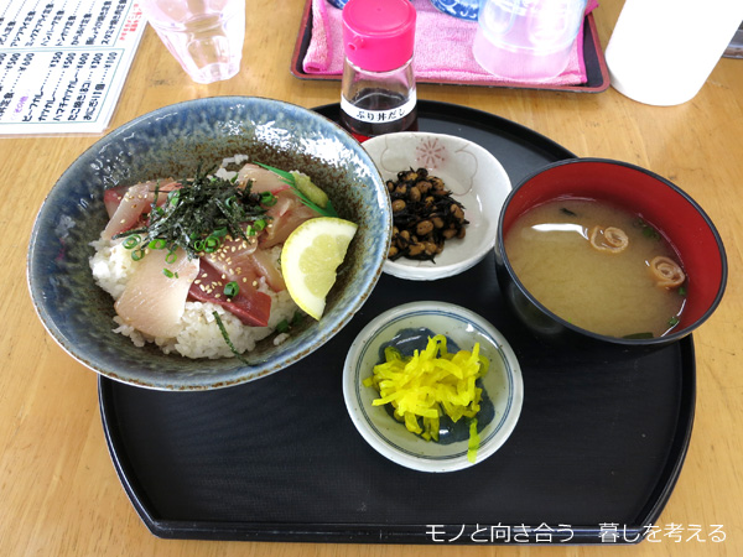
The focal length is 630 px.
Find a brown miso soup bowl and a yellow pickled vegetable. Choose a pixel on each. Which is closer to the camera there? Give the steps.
Brown miso soup bowl: at (634, 201), depth ≈ 36.4 cm
Yellow pickled vegetable: at (431, 386), depth ≈ 32.6 cm
Compare the depths: 32.6 < 36.4
Closer: yellow pickled vegetable
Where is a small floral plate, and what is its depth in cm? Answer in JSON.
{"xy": [463, 186], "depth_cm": 42.3}
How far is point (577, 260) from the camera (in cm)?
35.7
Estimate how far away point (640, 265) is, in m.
0.356
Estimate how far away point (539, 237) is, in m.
0.364
